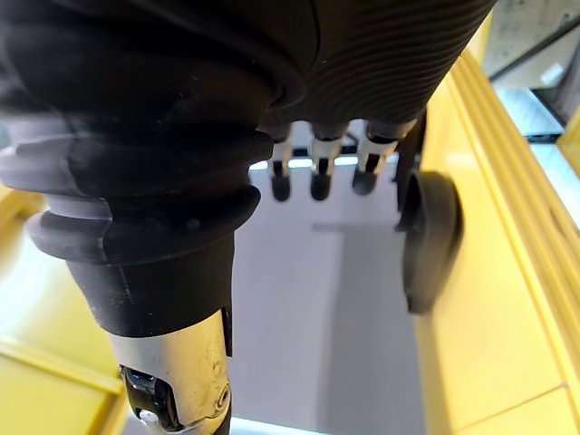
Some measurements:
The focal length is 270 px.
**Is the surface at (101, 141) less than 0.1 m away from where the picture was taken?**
Yes.

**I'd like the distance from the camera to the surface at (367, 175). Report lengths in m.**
I'd say 0.182 m.

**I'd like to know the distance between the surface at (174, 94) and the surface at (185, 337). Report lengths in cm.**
Just about 6.7 cm.

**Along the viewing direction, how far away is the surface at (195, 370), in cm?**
Roughly 8.8 cm from the viewpoint.

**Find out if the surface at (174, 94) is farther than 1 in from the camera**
Yes.

